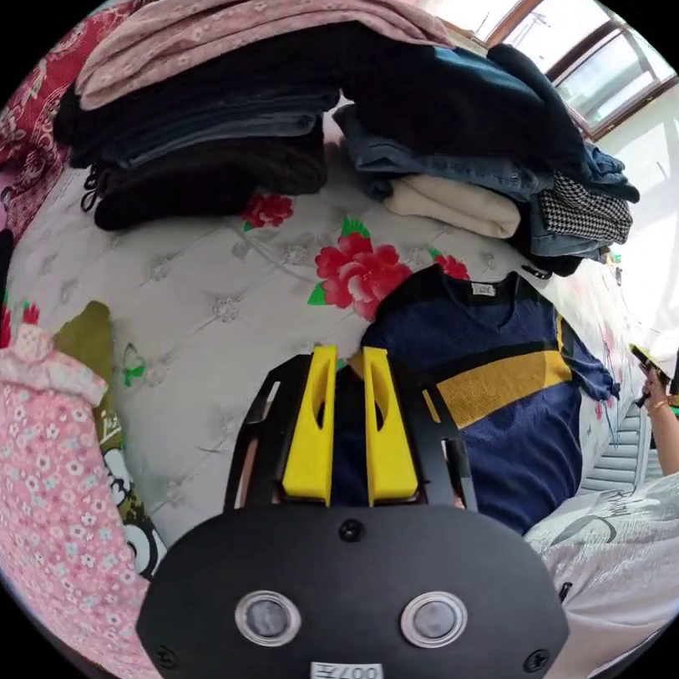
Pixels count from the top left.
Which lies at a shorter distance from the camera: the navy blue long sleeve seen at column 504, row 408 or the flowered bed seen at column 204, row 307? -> The flowered bed is in front.
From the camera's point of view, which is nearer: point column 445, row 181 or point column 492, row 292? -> The nearer one is point column 445, row 181.
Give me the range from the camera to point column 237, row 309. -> That's 337 mm.
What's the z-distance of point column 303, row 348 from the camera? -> Depth: 345 mm.
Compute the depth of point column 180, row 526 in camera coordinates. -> It's about 233 mm away.
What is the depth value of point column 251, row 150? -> Around 300 mm.
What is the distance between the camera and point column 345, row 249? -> 405 mm, roughly.
